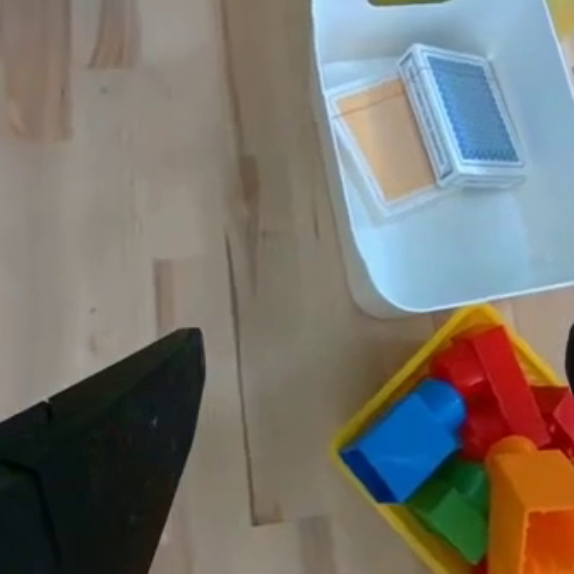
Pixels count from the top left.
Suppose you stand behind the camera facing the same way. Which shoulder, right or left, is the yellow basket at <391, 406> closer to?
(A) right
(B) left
A
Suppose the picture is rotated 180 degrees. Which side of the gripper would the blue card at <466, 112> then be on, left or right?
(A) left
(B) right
A
